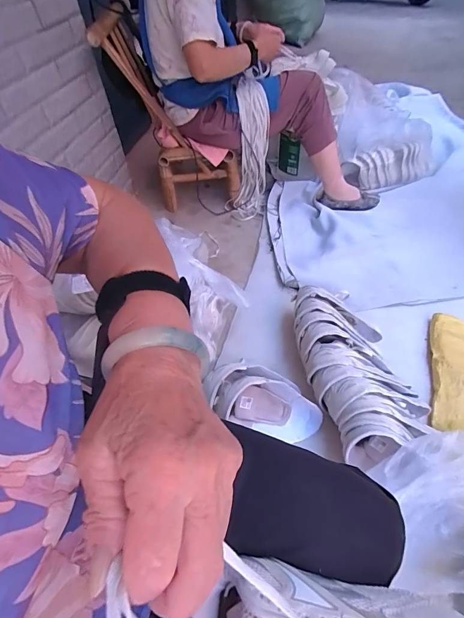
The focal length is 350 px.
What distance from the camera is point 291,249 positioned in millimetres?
1214

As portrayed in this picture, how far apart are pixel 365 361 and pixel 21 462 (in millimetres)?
739

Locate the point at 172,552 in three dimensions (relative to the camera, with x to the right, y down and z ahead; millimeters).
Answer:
(-23, 95, 139)

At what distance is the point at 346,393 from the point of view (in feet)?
2.392

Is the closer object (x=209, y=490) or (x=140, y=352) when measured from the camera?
(x=209, y=490)

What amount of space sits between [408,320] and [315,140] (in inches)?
27.04

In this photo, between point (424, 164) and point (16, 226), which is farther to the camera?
point (424, 164)

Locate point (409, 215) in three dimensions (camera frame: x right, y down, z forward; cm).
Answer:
(60.7, -32.4, 122.3)

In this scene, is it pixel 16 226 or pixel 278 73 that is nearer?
pixel 16 226

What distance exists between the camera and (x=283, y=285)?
1.091 m

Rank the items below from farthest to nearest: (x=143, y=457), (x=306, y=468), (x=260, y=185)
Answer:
(x=260, y=185) > (x=306, y=468) > (x=143, y=457)

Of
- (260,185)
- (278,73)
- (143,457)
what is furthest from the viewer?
(260,185)

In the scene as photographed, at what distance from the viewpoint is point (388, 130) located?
1416 mm

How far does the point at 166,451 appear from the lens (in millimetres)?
149

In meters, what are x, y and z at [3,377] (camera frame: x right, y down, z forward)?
(-0.130, 0.039, 0.198)

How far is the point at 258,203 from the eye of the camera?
134.6cm

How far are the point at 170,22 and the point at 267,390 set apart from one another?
1.008 meters

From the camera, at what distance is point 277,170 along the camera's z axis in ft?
4.845

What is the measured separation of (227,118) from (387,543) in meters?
1.143

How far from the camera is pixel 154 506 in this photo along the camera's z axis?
0.141 metres

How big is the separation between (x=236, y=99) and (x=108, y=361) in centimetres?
112.7

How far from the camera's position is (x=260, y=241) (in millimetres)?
1230

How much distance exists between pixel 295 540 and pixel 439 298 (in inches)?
36.50
